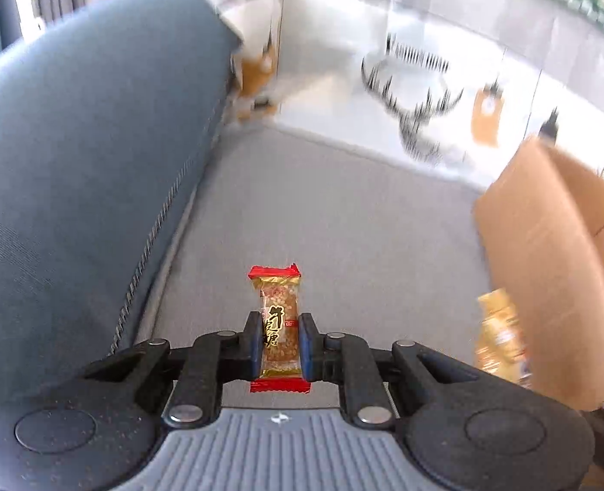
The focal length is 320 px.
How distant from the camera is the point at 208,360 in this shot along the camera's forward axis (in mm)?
81

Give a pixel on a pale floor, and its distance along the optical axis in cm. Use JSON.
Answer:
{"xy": [335, 67], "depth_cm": 43.5}

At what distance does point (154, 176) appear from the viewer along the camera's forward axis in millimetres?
200

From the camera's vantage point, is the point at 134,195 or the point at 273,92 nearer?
the point at 134,195

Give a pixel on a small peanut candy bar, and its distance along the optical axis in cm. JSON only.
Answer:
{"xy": [278, 300], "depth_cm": 14.8}

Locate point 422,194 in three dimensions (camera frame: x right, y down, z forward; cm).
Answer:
(14.5, -6.0, 36.2)

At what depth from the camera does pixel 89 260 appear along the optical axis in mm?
132

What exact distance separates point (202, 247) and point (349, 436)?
0.756 feet

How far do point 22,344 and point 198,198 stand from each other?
22.7 cm

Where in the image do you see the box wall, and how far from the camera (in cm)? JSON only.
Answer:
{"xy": [551, 256], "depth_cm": 22.0}

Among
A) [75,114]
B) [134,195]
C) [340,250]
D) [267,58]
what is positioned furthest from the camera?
[267,58]

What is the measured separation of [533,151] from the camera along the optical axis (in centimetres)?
25.6

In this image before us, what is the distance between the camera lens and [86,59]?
0.142m

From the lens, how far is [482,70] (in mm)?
430

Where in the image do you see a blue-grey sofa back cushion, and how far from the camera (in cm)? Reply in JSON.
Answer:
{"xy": [76, 162], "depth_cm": 12.3}

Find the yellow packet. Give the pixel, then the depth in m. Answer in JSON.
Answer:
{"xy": [501, 334], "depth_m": 0.256}

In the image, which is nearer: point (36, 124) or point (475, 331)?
point (36, 124)

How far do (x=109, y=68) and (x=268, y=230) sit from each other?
0.625ft

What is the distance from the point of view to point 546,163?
0.238m

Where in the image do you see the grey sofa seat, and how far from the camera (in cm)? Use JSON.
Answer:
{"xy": [335, 222], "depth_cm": 30.9}

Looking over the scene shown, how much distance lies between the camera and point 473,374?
7.5cm

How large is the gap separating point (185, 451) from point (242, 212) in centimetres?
25.7

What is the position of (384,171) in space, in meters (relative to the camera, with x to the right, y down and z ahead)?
(0.101, -0.088, 0.372)
